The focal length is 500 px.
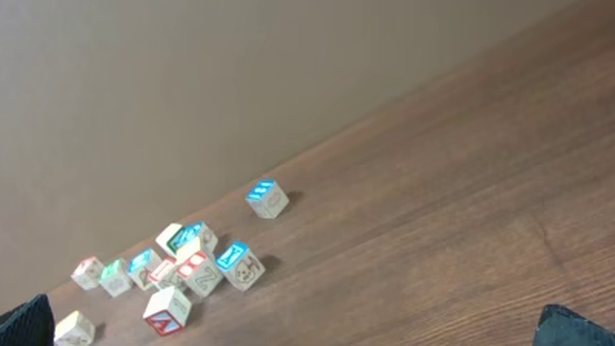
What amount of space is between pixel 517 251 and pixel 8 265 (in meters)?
0.725

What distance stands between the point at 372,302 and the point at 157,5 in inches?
16.09

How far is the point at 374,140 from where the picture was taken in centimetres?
56.4

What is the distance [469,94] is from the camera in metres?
0.527

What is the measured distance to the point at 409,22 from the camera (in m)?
0.572

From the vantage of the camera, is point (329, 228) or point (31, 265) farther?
point (31, 265)

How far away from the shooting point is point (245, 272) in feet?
1.534

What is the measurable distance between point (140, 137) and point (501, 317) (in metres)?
0.494

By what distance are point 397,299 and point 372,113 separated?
31.5 centimetres

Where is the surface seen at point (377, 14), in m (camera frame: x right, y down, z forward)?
(0.081, -0.183, 0.568)

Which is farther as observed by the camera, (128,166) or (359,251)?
(128,166)

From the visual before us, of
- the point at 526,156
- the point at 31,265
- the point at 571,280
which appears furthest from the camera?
the point at 31,265

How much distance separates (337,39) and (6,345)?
1.776 feet

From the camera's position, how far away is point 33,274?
754 millimetres

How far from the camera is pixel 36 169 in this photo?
0.665 metres

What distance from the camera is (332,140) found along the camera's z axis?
623mm

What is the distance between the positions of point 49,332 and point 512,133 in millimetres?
412

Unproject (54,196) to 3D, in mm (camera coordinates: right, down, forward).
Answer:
(-353, 32, 686)

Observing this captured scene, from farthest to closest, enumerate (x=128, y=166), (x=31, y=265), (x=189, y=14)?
(x=31, y=265) → (x=128, y=166) → (x=189, y=14)

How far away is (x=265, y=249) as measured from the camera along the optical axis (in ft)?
1.668

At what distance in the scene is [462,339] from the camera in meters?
0.303

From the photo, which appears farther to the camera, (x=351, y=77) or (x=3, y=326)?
(x=351, y=77)

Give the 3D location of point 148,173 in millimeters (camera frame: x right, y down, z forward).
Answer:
(-215, -1, 670)
